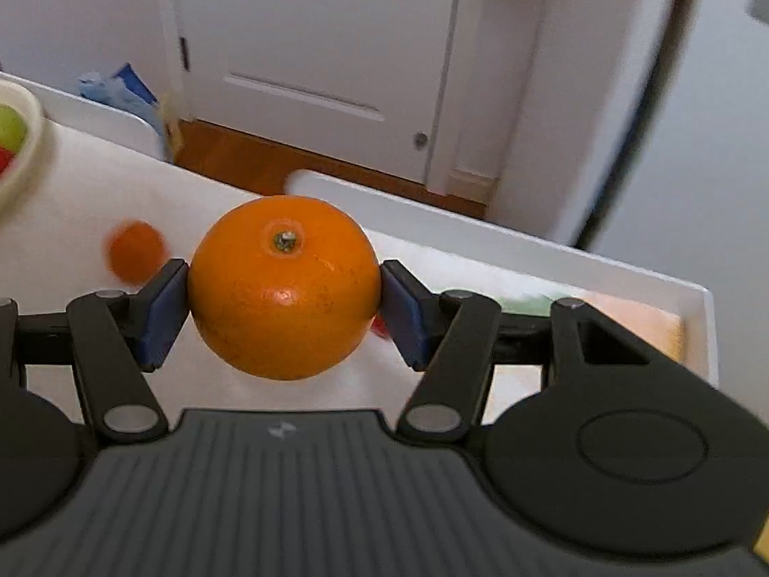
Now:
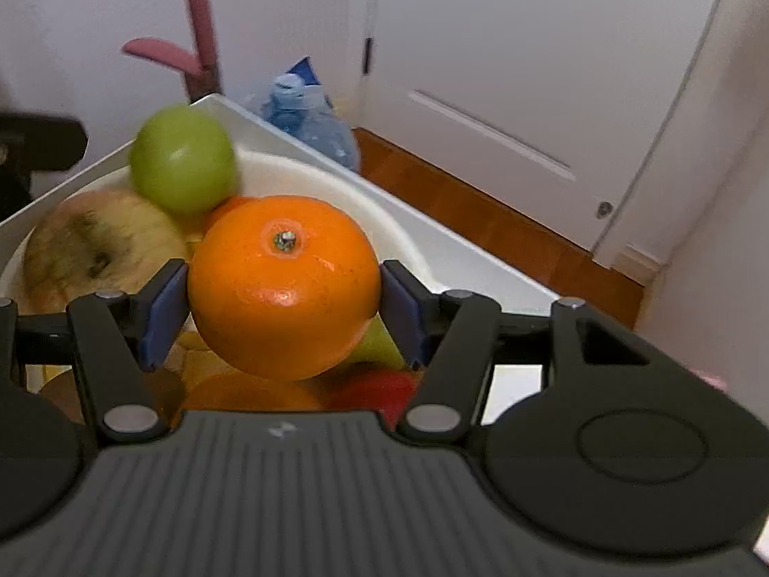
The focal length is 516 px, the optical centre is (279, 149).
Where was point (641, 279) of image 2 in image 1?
[479, 197]
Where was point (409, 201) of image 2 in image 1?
[243, 173]
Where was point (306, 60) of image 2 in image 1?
[128, 66]
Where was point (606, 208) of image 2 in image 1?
[422, 139]
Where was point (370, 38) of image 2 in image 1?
[183, 37]
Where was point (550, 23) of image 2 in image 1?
out of view
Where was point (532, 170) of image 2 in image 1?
[346, 120]
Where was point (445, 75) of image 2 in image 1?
[250, 55]
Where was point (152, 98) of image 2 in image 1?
out of view
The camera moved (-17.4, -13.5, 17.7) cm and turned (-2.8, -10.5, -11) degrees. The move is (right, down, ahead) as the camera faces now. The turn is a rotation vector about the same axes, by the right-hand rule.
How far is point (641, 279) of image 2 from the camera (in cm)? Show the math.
In image 1: (479, 197)
Lens distortion: too large to triangulate
Depth ≈ 105.3 cm
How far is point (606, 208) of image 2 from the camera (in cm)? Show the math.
In image 1: (422, 139)
Lens distortion: too large to triangulate
Depth ≈ 105.5 cm
